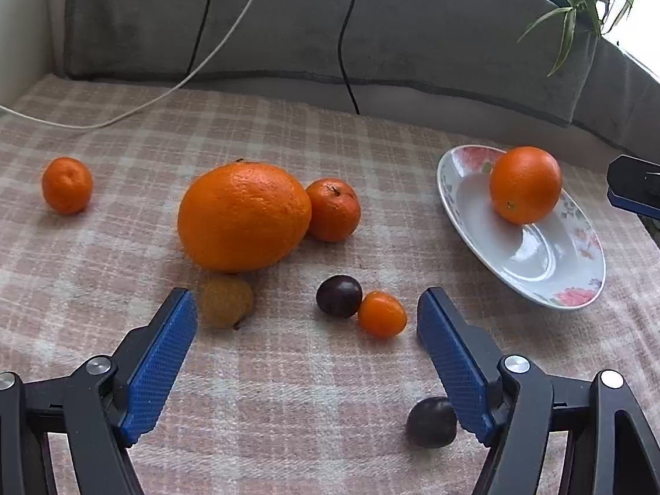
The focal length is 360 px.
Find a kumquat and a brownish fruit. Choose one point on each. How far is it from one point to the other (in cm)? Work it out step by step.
Kumquat: at (382, 314), depth ≈ 18.3 cm
Brownish fruit: at (226, 301), depth ≈ 17.1 cm
Gap in the image plane ≈ 8.1 cm
Depth gap = 18.3 - 17.1 = 1.2 cm
Straight-line distance = √(gap in the image plane² + depth gap²) = √(8.1² + 1.2²) = 8.2 cm
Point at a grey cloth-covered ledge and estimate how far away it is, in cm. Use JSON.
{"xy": [315, 2], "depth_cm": 32.1}
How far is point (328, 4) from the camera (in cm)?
32.3
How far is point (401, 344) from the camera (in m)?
0.189
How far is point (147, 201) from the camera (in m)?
0.227
